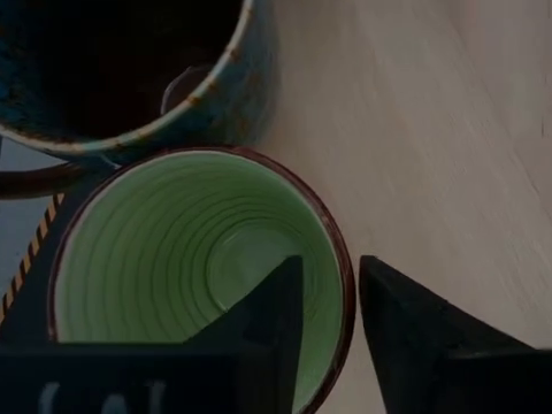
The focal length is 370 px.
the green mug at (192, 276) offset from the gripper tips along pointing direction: 39 millimetres.
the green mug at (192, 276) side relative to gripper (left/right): Left.
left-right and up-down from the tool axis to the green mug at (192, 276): Left: 57 millimetres / down: 23 millimetres.
